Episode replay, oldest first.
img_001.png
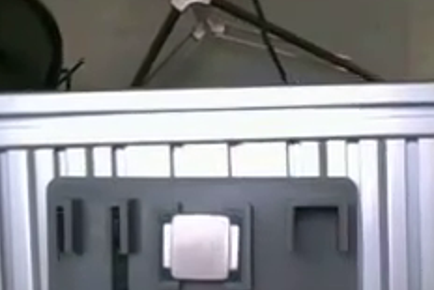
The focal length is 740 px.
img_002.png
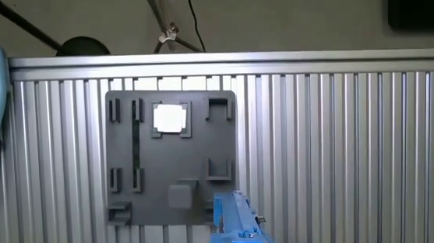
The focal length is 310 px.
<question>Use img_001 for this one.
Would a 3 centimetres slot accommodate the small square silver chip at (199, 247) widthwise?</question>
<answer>no</answer>
